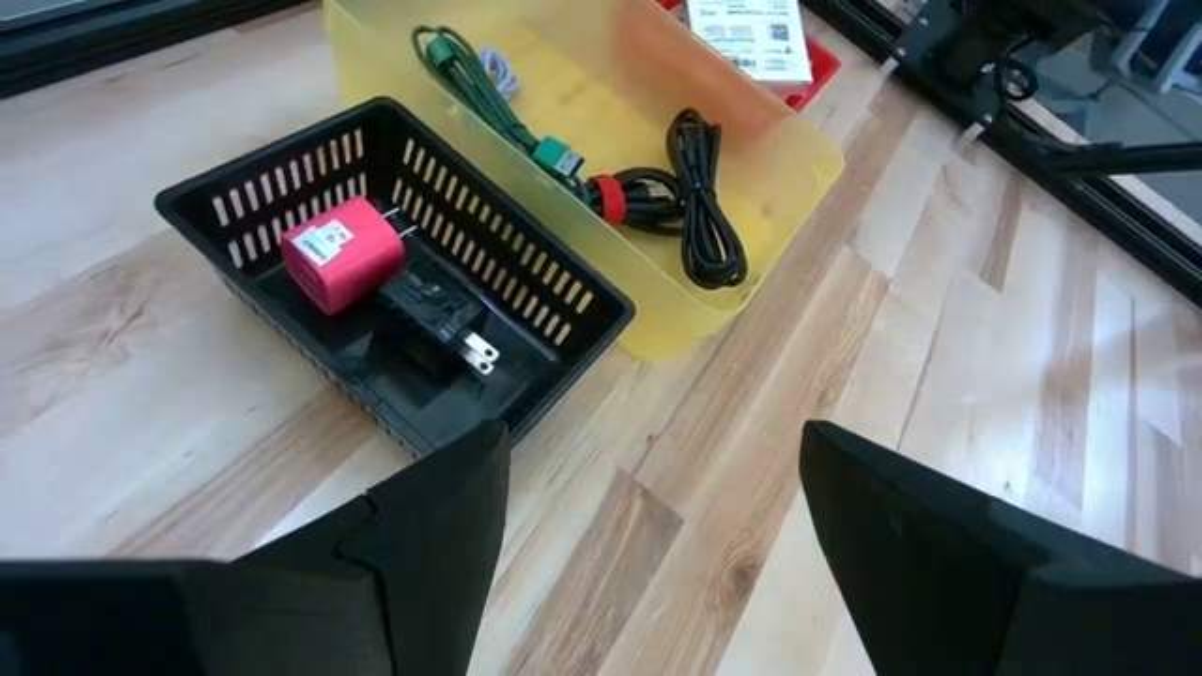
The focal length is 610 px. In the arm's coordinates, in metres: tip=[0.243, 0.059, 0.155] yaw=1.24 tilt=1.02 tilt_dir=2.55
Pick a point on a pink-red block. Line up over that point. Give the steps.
Pink-red block: pixel (339, 261)
Going straight down, the gripper lands at: (470, 621)
Error right in the picture ≈ -0.080 m
Error up in the picture ≈ 0.125 m
Picture right, in the arm's axes = (cos(yaw), sin(yaw)) = (cos(1.24), sin(1.24)) = (0.325, 0.946)
Picture up, in the arm's axes = (-sin(yaw), cos(yaw)) = (-0.946, 0.325)
Move = error right × picture right + error up × picture up = -0.080 × (0.325, 0.946) + 0.125 × (-0.946, 0.325) = (-0.144, -0.035) m
New position = tip + move = (0.243, 0.059) + (-0.144, -0.035) = (0.099, 0.024) m
Distance to move = √((-0.144)² + (-0.035)²) = 0.148 m
Lined up already (within 0.02 m)? 0.148 ≥ 0.02, so no
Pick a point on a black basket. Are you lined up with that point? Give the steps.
Black basket: pixel (562, 273)
Going straight down, the gripper lands at: (470, 621)
Error right in the picture ≈ 0.013 m
Error up in the picture ≈ 0.139 m
Picture right, in the arm's axes = (cos(yaw), sin(yaw)) = (cos(1.24), sin(1.24)) = (0.325, 0.946)
Picture up, in the arm's axes = (-sin(yaw), cos(yaw)) = (-0.946, 0.325)
Move = error right × picture right + error up × picture up = 0.013 × (0.325, 0.946) + 0.139 × (-0.946, 0.325) = (-0.127, 0.057) m
New position = tip + move = (0.243, 0.059) + (-0.127, 0.057) = (0.116, 0.116) m
Distance to move = √((-0.127)² + 0.057²) = 0.139 m
Lined up (within 0.02 m)? 0.139 ≥ 0.02, so no
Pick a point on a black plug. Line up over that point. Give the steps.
Black plug: pixel (436, 322)
Going straight down, the gripper lands at: (470, 621)
Error right in the picture ≈ -0.037 m
Error up in the picture ≈ 0.107 m
Picture right, in the arm's axes = (cos(yaw), sin(yaw)) = (cos(1.24), sin(1.24)) = (0.325, 0.946)
Picture up, in the arm's axes = (-sin(yaw), cos(yaw)) = (-0.946, 0.325)
Move = error right × picture right + error up × picture up = -0.037 × (0.325, 0.946) + 0.107 × (-0.946, 0.325) = (-0.113, 0.000) m
New position = tip + move = (0.243, 0.059) + (-0.113, 0.000) = (0.130, 0.059) m
Distance to move = √((-0.113)² + 0.000²) = 0.113 m
Lined up already (within 0.02 m)? 0.113 ≥ 0.02, so no
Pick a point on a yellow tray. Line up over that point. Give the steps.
Yellow tray: pixel (770, 179)
Going straight down, the gripper lands at: (470, 621)
Error right in the picture ≈ 0.157 m
Error up in the picture ≈ 0.277 m
Picture right, in the arm's axes = (cos(yaw), sin(yaw)) = (cos(1.24), sin(1.24)) = (0.325, 0.946)
Picture up, in the arm's axes = (-sin(yaw), cos(yaw)) = (-0.946, 0.325)
Move = error right × picture right + error up × picture up = 0.157 × (0.325, 0.946) + 0.277 × (-0.946, 0.325) = (-0.211, 0.239) m
New position = tip + move = (0.243, 0.059) + (-0.211, 0.239) = (0.032, 0.298) m
Distance to move = √((-0.211)² + 0.239²) = 0.319 m
Lined up already (within 0.02 m)? 0.319 ≥ 0.02, so no
